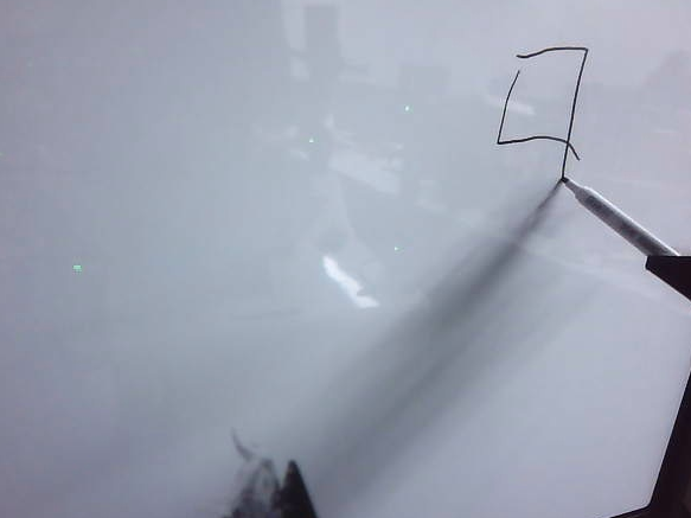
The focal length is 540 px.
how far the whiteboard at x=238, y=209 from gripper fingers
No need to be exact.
11 inches
